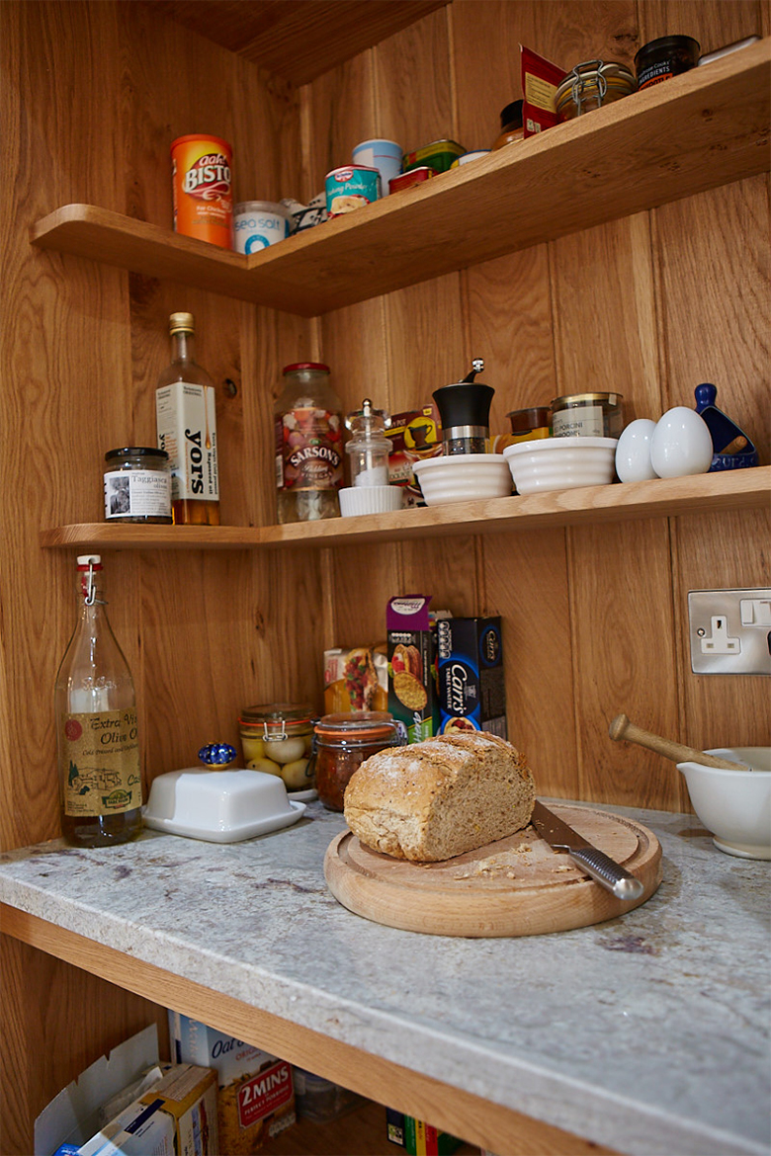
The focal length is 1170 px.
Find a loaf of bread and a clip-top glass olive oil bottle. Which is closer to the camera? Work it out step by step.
Loaf of bread: pixel (439, 795), depth ≈ 111.4 cm
Clip-top glass olive oil bottle: pixel (96, 725), depth ≈ 130.9 cm
Depths: 111.4 < 130.9
Closer: loaf of bread
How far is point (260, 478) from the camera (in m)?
1.635
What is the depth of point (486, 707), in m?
1.429
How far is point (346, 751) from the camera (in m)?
1.396
